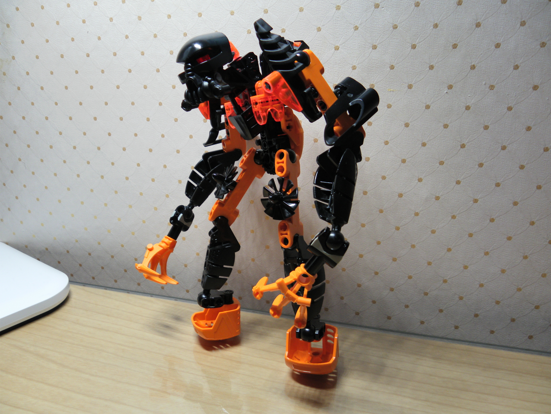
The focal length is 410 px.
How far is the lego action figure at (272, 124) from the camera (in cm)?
24.3
